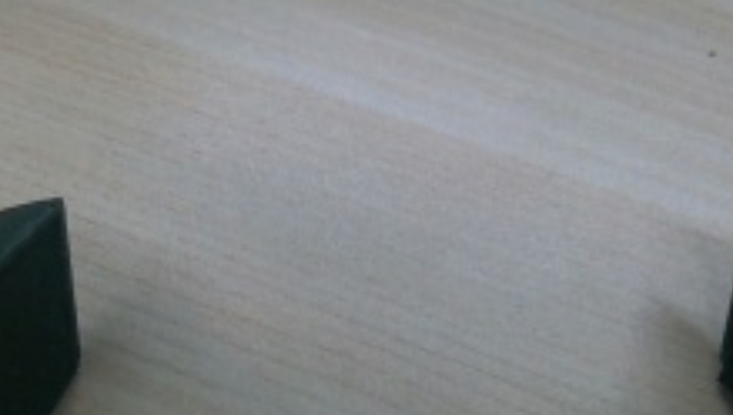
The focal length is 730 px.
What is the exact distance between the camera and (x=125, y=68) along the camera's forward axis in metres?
0.101

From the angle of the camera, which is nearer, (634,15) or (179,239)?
(179,239)

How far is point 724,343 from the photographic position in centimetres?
8.1

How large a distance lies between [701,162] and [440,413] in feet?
0.162

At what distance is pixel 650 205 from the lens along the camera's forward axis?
0.311ft

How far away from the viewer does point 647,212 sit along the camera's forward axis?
94 mm

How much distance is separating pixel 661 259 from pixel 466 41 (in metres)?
0.040

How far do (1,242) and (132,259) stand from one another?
26 mm

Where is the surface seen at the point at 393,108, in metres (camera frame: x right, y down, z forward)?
(0.004, -0.014, 0.100)

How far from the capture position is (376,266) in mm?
89

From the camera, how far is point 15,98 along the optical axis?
0.319ft

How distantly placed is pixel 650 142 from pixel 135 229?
6.9 cm

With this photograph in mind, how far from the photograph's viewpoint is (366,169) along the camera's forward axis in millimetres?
95

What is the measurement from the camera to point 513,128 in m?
0.099

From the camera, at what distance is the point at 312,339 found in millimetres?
84

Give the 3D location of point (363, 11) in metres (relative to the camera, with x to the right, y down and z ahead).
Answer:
(-0.001, -0.029, 0.108)

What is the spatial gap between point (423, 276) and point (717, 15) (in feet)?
0.207

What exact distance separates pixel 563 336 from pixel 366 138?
35 mm

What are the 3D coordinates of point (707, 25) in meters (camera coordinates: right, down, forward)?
(0.051, -0.027, 0.110)
